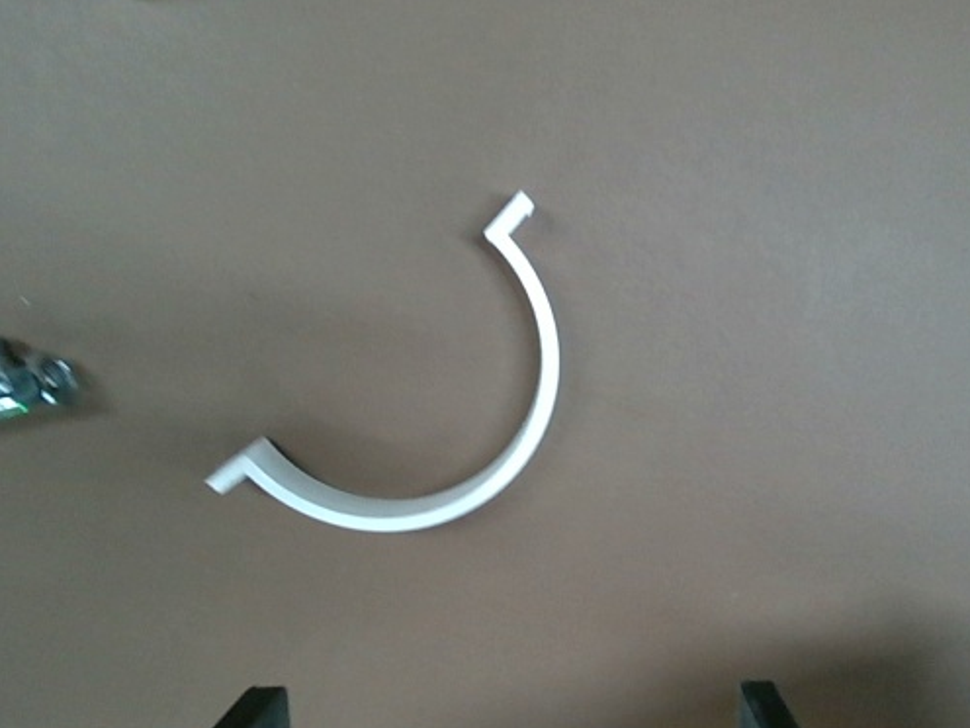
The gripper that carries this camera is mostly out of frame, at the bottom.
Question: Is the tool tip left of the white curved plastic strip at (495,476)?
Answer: No

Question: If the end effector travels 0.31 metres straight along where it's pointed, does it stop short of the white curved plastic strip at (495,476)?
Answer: No

